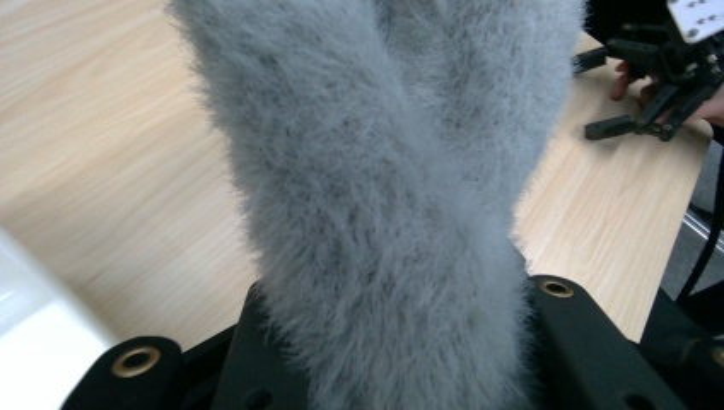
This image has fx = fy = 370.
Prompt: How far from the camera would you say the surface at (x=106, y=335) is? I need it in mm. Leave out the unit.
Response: 231

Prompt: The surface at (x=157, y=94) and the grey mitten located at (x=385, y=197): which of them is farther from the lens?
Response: surface at (x=157, y=94)

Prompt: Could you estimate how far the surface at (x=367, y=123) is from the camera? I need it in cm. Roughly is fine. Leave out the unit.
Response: 6

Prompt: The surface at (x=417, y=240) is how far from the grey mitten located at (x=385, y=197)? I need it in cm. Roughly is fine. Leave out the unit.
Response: 1

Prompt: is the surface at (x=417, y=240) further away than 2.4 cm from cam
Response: yep

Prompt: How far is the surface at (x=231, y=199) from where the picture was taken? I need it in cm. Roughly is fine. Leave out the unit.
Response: 29

